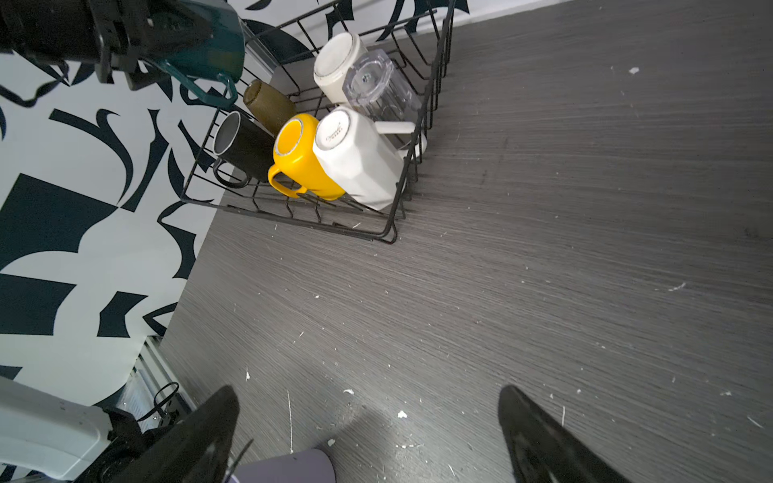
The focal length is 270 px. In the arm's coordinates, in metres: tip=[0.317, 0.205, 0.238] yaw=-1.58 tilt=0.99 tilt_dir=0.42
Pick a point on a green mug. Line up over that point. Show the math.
Green mug: pixel (213, 61)
Where the gripper would land: (493, 379)
Offset right in the image ≈ -0.221 m
Offset up in the image ≈ 0.320 m
Image right, in the arm's axes = (cos(yaw), sin(yaw)) = (cos(-1.58), sin(-1.58)) = (-0.009, -1.000)
Image up, in the arm's axes = (-sin(yaw), cos(yaw)) = (1.000, -0.009)
Move = offset right * image right + offset up * image up = -0.221 * (-0.009, -1.000) + 0.320 * (1.000, -0.009) = (0.322, 0.218) m
Goal = tip + move = (0.317, 0.205) + (0.322, 0.218) = (0.639, 0.423) m
Length of the move = sqrt(0.322^2 + 0.218^2) = 0.389 m
Already lined up (within 0.02 m)? 0.389 >= 0.02, so no
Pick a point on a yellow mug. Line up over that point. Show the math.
Yellow mug: pixel (296, 162)
Where the gripper would land: (493, 379)
Offset right in the image ≈ -0.169 m
Offset up in the image ≈ 0.226 m
Image right, in the arm's axes = (cos(yaw), sin(yaw)) = (cos(-1.58), sin(-1.58)) = (-0.009, -1.000)
Image up, in the arm's axes = (-sin(yaw), cos(yaw)) = (1.000, -0.009)
Move = offset right * image right + offset up * image up = -0.169 * (-0.009, -1.000) + 0.226 * (1.000, -0.009) = (0.228, 0.167) m
Goal = tip + move = (0.317, 0.205) + (0.228, 0.167) = (0.545, 0.372) m
Length of the move = sqrt(0.228^2 + 0.167^2) = 0.283 m
Already lined up (within 0.02 m)? 0.283 >= 0.02, so no
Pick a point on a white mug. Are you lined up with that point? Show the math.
White mug: pixel (360, 162)
Where the gripper would land: (493, 379)
Offset right in the image ≈ -0.078 m
Offset up in the image ≈ 0.192 m
Image right, in the arm's axes = (cos(yaw), sin(yaw)) = (cos(-1.58), sin(-1.58)) = (-0.009, -1.000)
Image up, in the arm's axes = (-sin(yaw), cos(yaw)) = (1.000, -0.009)
Move = offset right * image right + offset up * image up = -0.078 * (-0.009, -1.000) + 0.192 * (1.000, -0.009) = (0.193, 0.076) m
Goal = tip + move = (0.317, 0.205) + (0.193, 0.076) = (0.510, 0.281) m
Length of the move = sqrt(0.193^2 + 0.076^2) = 0.207 m
Lined up (within 0.02 m)? 0.207 >= 0.02, so no
